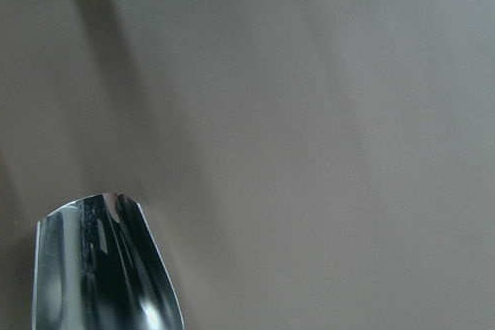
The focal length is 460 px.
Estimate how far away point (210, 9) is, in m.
0.332
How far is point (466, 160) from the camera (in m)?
0.348
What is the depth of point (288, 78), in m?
0.338
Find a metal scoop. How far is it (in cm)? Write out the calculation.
Location: (107, 314)
Opposite edges: (33, 322), (182, 322)
Size in the image = 182 - 33 = 149 px
Actual size: about 9.7 cm
Depth = focal length * actual size / size in the image = 460 * 9.7 / 149 = 29.9 cm
